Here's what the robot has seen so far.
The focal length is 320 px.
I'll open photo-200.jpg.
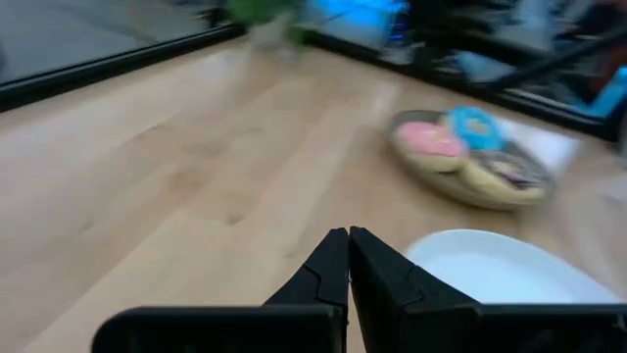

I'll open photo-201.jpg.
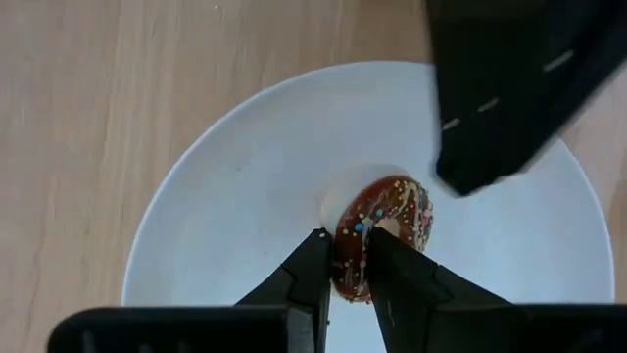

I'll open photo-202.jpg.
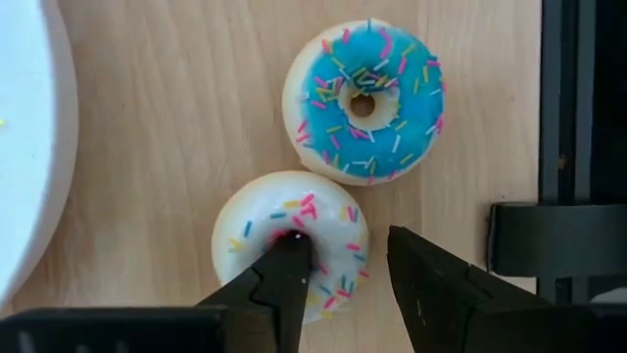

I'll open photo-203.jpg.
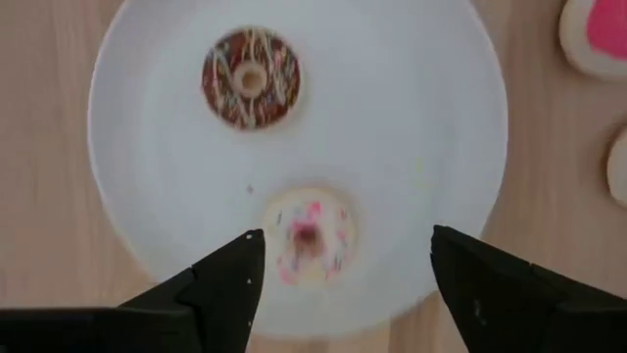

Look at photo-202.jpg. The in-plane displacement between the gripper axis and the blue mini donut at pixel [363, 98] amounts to 0.5 centimetres right and 4.5 centimetres up.
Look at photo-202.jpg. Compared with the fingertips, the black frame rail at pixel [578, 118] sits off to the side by 8.5 centimetres right.
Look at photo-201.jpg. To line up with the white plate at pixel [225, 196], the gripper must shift left.
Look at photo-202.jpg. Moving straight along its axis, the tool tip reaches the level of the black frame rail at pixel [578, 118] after 1.9 centimetres.
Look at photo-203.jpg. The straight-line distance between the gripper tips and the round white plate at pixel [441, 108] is 8.9 centimetres.
